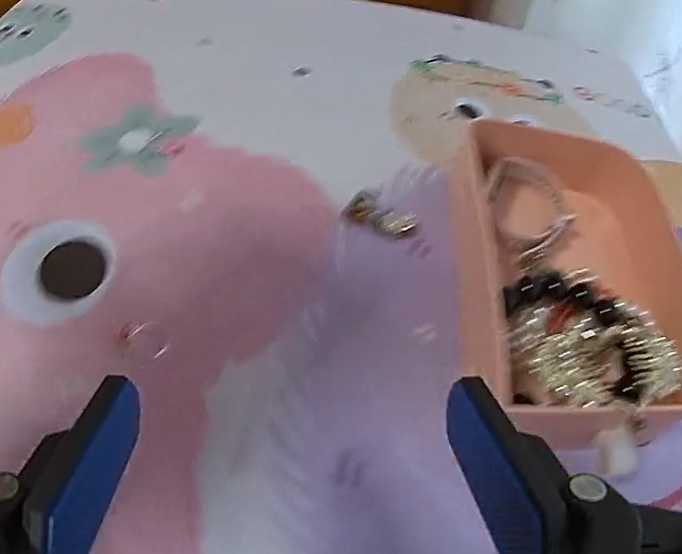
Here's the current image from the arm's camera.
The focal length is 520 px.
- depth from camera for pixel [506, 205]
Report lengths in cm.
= 30.3
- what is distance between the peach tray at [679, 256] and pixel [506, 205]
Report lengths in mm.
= 111
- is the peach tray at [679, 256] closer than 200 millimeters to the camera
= No.
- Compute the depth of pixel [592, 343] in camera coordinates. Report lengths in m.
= 0.228
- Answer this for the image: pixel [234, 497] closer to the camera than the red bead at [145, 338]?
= Yes.
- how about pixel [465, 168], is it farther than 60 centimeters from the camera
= No.
